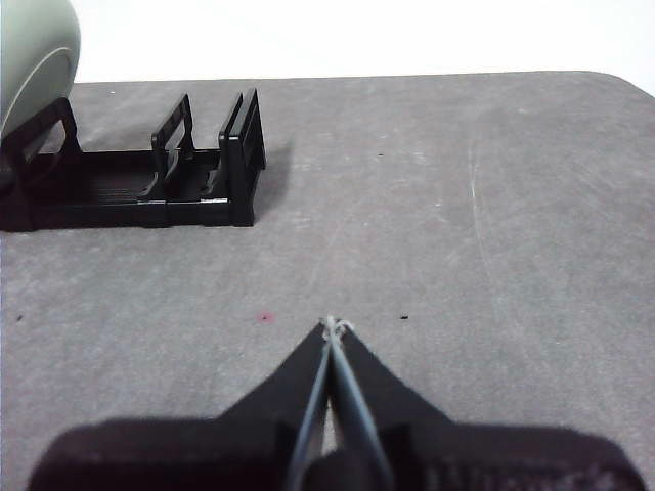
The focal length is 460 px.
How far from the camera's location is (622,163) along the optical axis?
0.456 metres

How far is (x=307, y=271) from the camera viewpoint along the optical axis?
332 mm

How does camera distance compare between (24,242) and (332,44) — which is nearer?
(24,242)

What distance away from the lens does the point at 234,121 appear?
387 mm

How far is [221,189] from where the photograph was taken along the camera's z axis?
381mm

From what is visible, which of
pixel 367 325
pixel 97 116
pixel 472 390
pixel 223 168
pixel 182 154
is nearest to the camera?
pixel 472 390

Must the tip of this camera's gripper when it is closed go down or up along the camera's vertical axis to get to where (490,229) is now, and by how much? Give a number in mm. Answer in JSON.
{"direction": "up", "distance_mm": 37}

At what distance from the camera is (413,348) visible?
27.2 centimetres

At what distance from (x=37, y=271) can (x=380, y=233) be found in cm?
25.7

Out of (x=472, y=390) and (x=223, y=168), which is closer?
(x=472, y=390)

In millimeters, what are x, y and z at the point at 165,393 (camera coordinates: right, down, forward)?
(-92, 80, 249)

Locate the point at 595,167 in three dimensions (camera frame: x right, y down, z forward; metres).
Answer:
(0.252, -0.075, 0.451)

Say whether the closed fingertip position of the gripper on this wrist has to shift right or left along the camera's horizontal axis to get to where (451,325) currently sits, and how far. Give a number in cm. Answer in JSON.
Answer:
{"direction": "right", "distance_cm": 7.2}

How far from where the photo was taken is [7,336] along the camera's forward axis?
285 mm

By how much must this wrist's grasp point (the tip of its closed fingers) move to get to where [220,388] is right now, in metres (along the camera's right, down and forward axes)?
(-0.062, 0.053, 0.118)

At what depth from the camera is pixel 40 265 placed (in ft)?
1.130

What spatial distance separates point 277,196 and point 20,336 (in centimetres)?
22.1

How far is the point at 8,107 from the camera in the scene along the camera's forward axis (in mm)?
326

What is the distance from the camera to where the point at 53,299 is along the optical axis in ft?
1.024

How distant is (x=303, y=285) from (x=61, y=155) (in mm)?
291

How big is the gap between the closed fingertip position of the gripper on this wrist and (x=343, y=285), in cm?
18.5

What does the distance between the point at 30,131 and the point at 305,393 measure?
386mm

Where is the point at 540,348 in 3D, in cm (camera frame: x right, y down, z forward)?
(11.9, 6.1, 26.9)

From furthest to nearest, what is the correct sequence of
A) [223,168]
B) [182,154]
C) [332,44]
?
[332,44] → [182,154] → [223,168]

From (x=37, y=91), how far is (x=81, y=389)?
0.245 metres

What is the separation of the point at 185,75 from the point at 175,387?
0.600 meters

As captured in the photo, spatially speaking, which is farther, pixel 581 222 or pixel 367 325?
pixel 581 222
